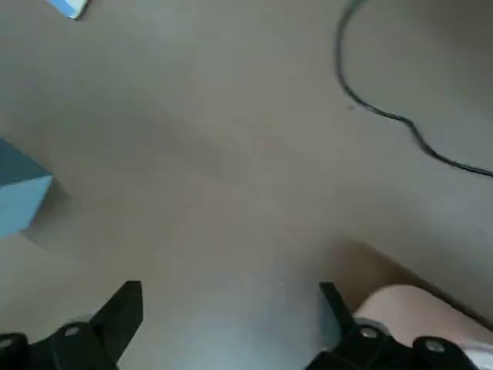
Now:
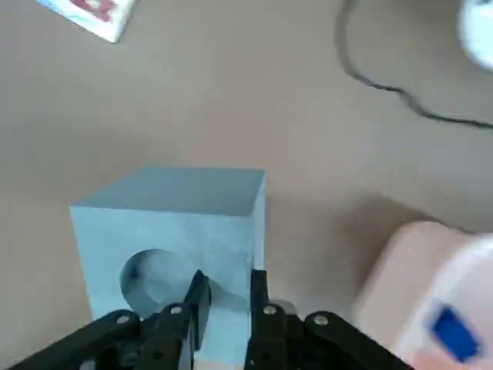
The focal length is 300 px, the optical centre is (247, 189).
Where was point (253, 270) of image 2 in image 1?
on the gripper
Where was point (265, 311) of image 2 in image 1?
on the gripper
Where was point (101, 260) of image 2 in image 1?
out of view
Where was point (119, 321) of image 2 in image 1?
on the gripper
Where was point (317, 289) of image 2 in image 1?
[288, 342]
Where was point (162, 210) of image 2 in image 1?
out of view
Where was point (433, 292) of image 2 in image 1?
out of view
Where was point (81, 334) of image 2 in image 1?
on the gripper
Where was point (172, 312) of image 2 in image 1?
on the gripper
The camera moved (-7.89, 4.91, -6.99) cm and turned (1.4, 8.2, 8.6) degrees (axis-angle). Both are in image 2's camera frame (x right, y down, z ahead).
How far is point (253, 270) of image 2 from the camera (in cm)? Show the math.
Match in image 1: it moves with the camera, so can't triangulate
Depth: about 14.4 cm
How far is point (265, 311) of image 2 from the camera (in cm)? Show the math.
Match in image 1: it moves with the camera, so can't triangulate
Depth: about 10.8 cm
